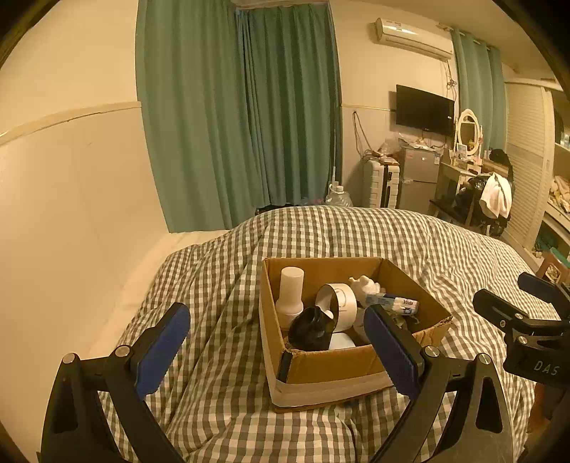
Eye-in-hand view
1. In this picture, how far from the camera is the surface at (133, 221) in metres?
0.62
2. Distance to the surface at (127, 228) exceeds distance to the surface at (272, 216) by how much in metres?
0.09
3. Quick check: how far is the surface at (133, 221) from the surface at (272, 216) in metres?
0.48
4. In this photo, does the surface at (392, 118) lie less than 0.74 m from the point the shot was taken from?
No
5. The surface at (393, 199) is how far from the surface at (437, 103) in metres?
1.23
